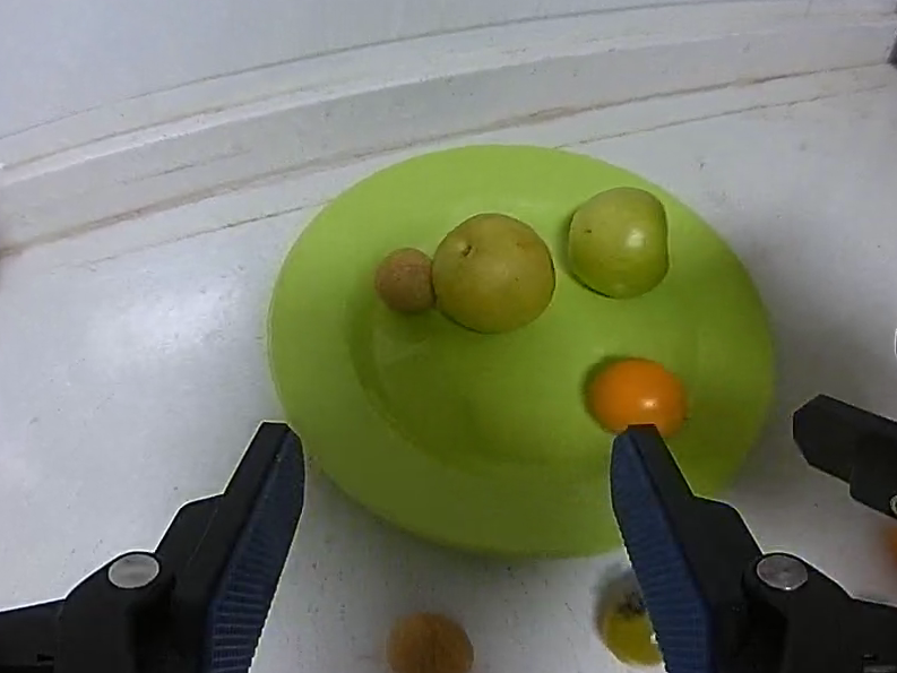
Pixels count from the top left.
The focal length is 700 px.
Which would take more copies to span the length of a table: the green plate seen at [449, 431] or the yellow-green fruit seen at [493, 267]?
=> The yellow-green fruit
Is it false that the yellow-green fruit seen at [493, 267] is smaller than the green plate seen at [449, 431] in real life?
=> No
